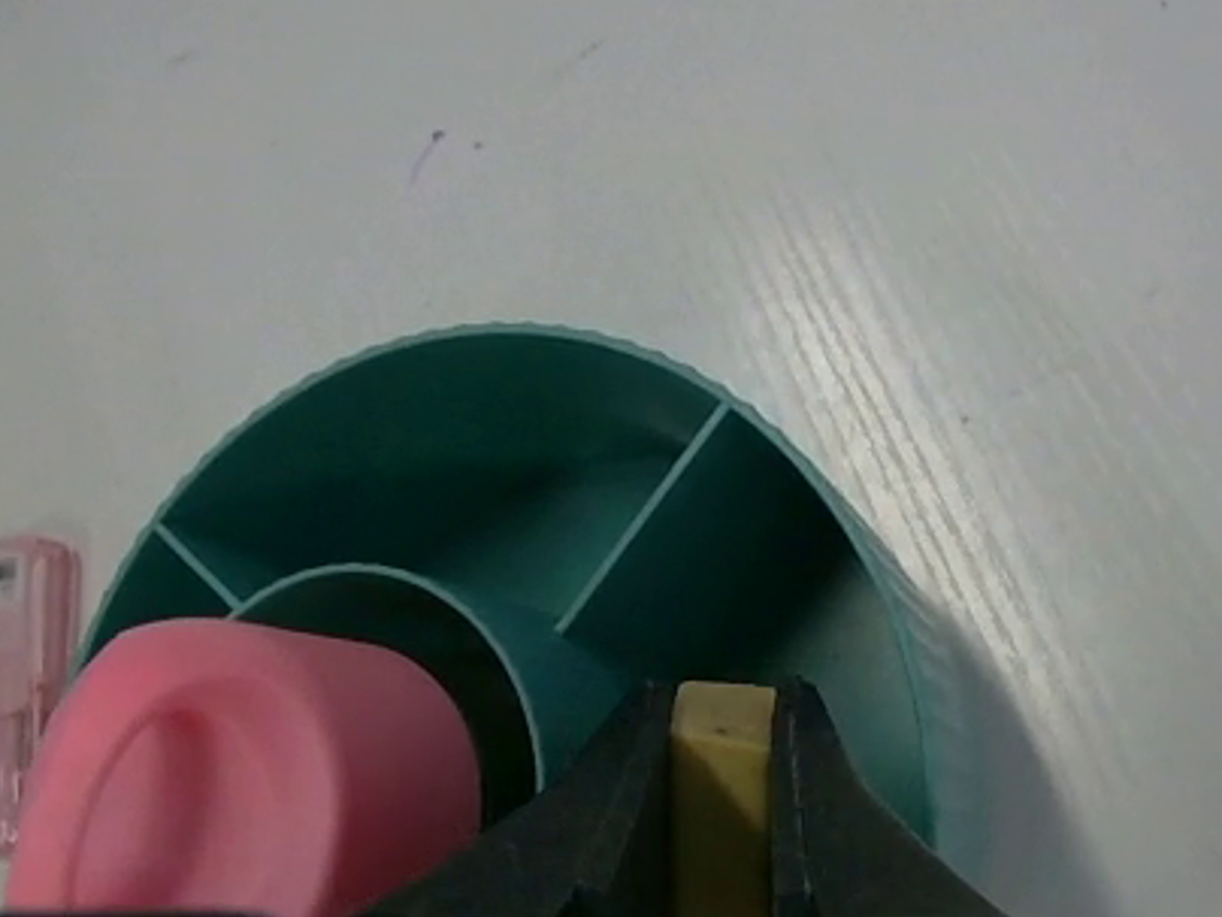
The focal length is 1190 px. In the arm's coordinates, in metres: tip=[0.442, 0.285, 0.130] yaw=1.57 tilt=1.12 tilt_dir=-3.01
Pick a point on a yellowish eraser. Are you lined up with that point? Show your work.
Yellowish eraser: at (721, 885)
Going straight down, the gripper lands at: (723, 709)
Gap right in the image ≈ 0.005 m
Gap up in the image ≈ -0.021 m
Image right, in the arm's axes = (cos(yaw), sin(yaw)) = (cos(1.57), sin(1.57)) = (0.001, 1.000)
Image up, in the arm's axes = (-sin(yaw), cos(yaw)) = (-1.000, 0.001)
Move = gap right × image right + gap up × image up = 0.005 × (0.001, 1.000) + (-0.021) × (-1.000, 0.001) = (0.021, 0.005) m
New position = tip + move = (0.442, 0.285) + (0.021, 0.005) = (0.463, 0.290) m
Distance to move = √(0.021² + 0.005²) = 0.022 m
Lined up (within 0.02 m)? 0.022 ≥ 0.02, so no
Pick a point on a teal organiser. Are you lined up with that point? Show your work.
Teal organiser: at (382, 400)
Going straight down, the gripper lands at: (723, 709)
Gap right in the image ≈ -0.066 m
Gap up in the image ≈ 0.054 m
Image right, in the arm's axes = (cos(yaw), sin(yaw)) = (cos(1.57), sin(1.57)) = (0.001, 1.000)
Image up, in the arm's axes = (-sin(yaw), cos(yaw)) = (-1.000, 0.001)
Move = gap right × image right + gap up × image up = -0.066 × (0.001, 1.000) + 0.054 × (-1.000, 0.001) = (-0.054, -0.066) m
New position = tip + move = (0.442, 0.285) + (-0.054, -0.066) = (0.388, 0.219) m
Distance to move = √((-0.054)² + (-0.066)²) = 0.085 m
Lined up (within 0.02 m)? 0.085 ≥ 0.02, so no
